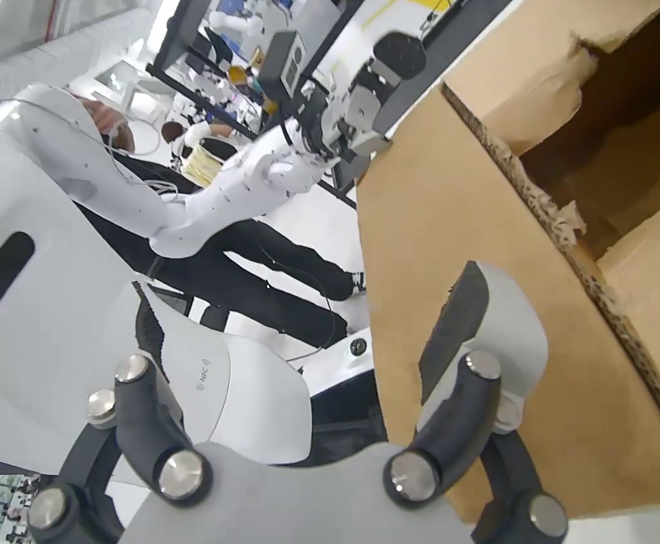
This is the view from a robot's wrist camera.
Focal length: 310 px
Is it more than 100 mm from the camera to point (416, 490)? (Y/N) N
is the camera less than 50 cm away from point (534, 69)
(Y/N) Y
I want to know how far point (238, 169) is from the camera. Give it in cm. 49.9 cm
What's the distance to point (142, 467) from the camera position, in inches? 2.5 in
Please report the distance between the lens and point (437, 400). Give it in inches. 3.2 in
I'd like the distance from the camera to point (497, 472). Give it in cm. 8.2 cm
